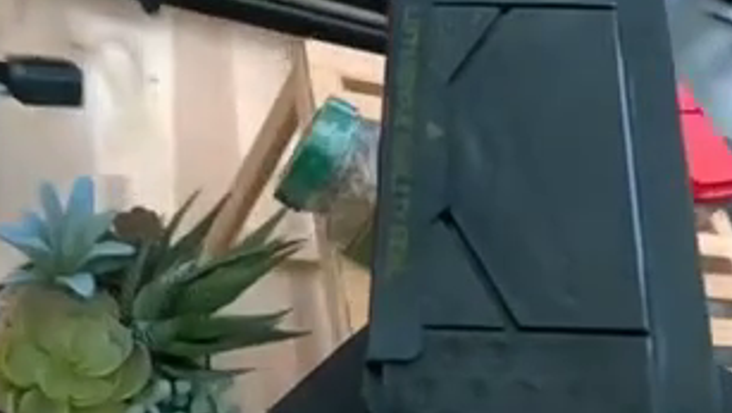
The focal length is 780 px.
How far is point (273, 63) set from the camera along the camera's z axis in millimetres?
586

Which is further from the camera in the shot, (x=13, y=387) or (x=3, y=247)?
(x=3, y=247)

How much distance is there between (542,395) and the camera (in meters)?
0.066

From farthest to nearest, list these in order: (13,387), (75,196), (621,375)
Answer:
(75,196)
(13,387)
(621,375)

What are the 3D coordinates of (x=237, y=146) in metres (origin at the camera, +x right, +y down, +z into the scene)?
(-0.084, -0.040, 0.525)

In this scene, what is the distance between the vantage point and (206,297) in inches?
13.21

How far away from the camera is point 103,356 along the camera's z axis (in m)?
0.326

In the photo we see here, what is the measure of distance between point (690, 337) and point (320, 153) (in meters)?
0.212

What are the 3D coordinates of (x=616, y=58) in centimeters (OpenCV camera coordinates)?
(2.6, -1.6, 8.0)

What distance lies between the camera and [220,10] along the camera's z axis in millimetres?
587

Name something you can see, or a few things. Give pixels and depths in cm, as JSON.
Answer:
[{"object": "potted plant", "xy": [106, 354], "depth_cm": 32.7}, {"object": "dark grey-black tin", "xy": [535, 201], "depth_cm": 7.3}]

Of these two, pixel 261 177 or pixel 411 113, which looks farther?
pixel 261 177

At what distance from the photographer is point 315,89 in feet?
1.130

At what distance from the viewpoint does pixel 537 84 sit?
0.079 meters

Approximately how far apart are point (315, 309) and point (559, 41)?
0.408m

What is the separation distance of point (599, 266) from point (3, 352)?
0.968ft

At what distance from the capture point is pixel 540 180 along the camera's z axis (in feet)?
0.244
